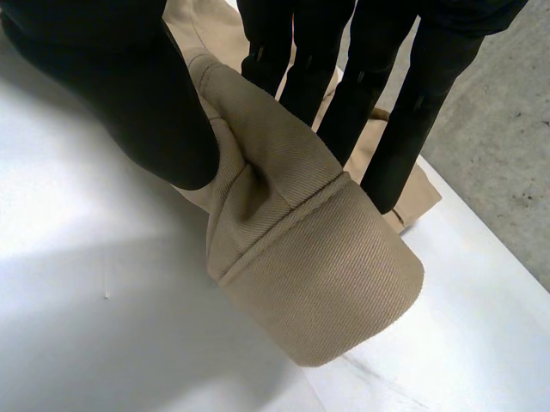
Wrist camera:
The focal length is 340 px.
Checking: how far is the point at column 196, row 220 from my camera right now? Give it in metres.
The depth of the point at column 196, row 220 is 0.202m.
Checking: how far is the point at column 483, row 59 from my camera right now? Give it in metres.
The depth of the point at column 483, row 59 is 0.572m.
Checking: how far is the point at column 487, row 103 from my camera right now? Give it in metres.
The depth of the point at column 487, row 103 is 0.574m.
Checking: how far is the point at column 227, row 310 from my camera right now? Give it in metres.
The depth of the point at column 227, row 310 is 0.175m.
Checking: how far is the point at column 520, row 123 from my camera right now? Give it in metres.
The depth of the point at column 520, row 123 is 0.546m.
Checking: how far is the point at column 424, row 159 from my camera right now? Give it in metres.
The depth of the point at column 424, row 159 is 0.657m.
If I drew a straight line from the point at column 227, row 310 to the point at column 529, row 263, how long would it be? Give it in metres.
The real-world distance between the point at column 227, row 310 and the point at column 529, row 263 is approximately 0.595m.
